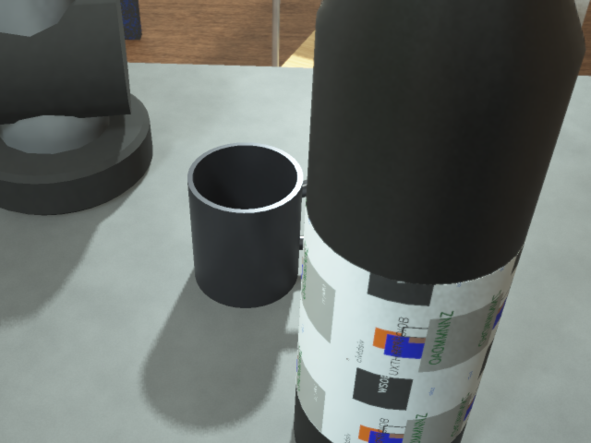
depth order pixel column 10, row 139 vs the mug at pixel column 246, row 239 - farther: pixel column 10, row 139
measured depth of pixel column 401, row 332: 11.1 inches
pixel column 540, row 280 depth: 19.2 inches
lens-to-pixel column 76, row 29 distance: 18.1 inches
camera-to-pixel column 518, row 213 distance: 10.0 inches
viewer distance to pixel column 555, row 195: 21.9 inches
